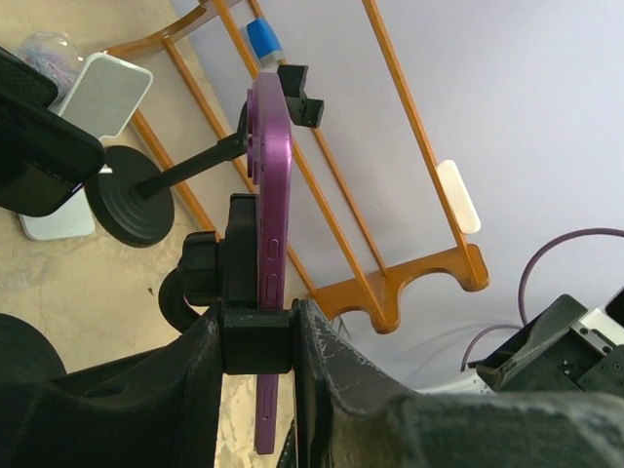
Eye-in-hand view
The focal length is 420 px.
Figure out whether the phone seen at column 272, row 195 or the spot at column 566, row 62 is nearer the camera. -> The phone seen at column 272, row 195 is in front.
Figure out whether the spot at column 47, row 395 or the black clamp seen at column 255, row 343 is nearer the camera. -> The spot at column 47, row 395 is in front.
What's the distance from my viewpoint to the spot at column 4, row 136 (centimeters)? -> The spot at column 4, row 136 sits about 23.1 cm away.
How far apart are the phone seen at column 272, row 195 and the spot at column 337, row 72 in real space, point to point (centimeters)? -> About 66.3 cm, straight-line.
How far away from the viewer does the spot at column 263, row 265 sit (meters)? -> It's 0.115 m away.
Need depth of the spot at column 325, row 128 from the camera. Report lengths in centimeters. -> 75.0 cm or so.
